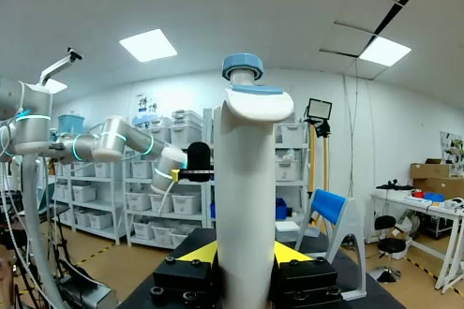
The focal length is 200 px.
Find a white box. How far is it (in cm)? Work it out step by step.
Location: (187, 204)
Opposite edges: (172, 204), (200, 204)
Span in the image = 200 − 172 = 28 px
Real span ≈ 33.7 cm
Depth = focal length × real span ÷ span in the image = 200 × 33.7 ÷ 28 = 240.7 cm
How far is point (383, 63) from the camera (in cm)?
202.3
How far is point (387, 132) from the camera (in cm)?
263.8
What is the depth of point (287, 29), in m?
1.761
